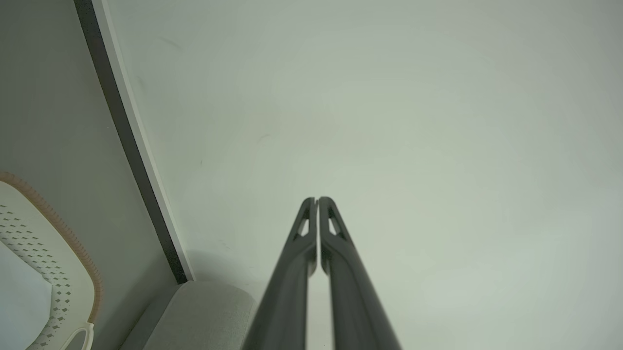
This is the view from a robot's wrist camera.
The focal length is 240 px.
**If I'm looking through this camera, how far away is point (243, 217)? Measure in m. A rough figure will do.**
0.72 m.

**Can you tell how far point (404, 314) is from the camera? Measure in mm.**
939 mm.

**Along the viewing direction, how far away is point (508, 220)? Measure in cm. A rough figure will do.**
71 cm.

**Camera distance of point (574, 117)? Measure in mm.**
555 mm.

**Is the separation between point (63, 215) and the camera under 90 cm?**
Yes.

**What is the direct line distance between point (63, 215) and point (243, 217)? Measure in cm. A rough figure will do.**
40 cm.

